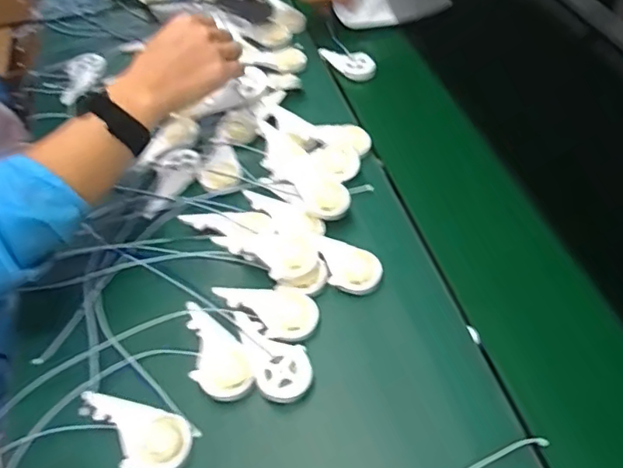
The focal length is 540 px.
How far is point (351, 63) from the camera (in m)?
0.748
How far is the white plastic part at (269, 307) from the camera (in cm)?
48.9
